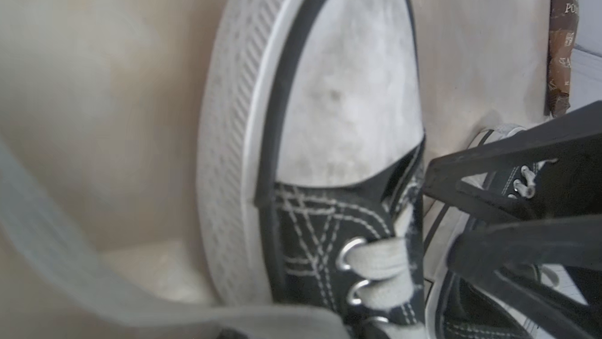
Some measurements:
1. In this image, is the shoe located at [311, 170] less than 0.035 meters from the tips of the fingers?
No
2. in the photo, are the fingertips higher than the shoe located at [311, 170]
No
